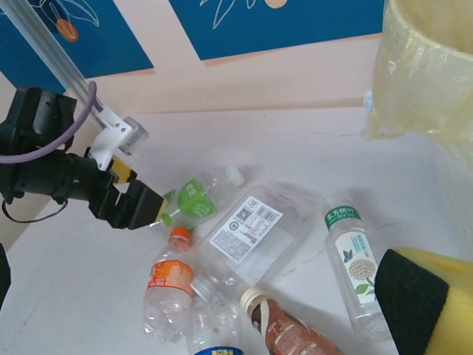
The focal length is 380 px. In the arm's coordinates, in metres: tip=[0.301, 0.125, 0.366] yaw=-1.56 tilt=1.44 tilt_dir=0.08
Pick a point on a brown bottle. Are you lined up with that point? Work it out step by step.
Brown bottle: at (289, 340)
Going straight down, the gripper lands: below the image
Offset right in the image: about -0.042 m
Offset up in the image: about 0.117 m
Image right, in the arm's axes = (cos(yaw), sin(yaw)) = (cos(-1.56), sin(-1.56)) = (0.011, -1.000)
Image up, in the arm's axes = (-sin(yaw), cos(yaw)) = (1.000, 0.011)
Move = offset right * image right + offset up * image up = -0.042 * (0.011, -1.000) + 0.117 * (1.000, 0.011) = (0.117, 0.043) m
Goal = tip + move = (0.301, 0.125) + (0.117, 0.043) = (0.418, 0.168) m
Length of the move = sqrt(0.117^2 + 0.043^2) = 0.125 m
Lined up (within 0.02 m)? 0.125 >= 0.02, so no
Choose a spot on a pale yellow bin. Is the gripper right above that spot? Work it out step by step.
Pale yellow bin: at (435, 69)
Going straight down, the gripper lands: below the image
Offset right in the image: about 0.112 m
Offset up in the image: about 0.123 m
Image right, in the arm's axes = (cos(yaw), sin(yaw)) = (cos(-1.56), sin(-1.56)) = (0.011, -1.000)
Image up, in the arm's axes = (-sin(yaw), cos(yaw)) = (1.000, 0.011)
Move = offset right * image right + offset up * image up = 0.112 * (0.011, -1.000) + 0.123 * (1.000, 0.011) = (0.124, -0.111) m
Goal = tip + move = (0.301, 0.125) + (0.124, -0.111) = (0.425, 0.014) m
Length of the move = sqrt(0.124^2 + (-0.111)^2) = 0.166 m
Lined up (within 0.02 m)? 0.166 >= 0.02, so no
